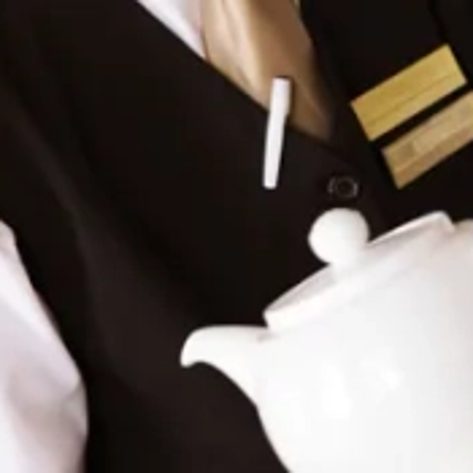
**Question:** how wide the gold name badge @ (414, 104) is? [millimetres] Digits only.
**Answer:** 56

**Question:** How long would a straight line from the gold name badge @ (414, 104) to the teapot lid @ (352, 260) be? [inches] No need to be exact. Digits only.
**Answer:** 15

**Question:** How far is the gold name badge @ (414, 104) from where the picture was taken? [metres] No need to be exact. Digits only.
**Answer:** 1.57

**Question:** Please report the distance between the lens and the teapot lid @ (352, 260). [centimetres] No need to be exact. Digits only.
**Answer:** 118

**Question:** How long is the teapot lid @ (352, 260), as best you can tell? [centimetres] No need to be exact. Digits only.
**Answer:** 7

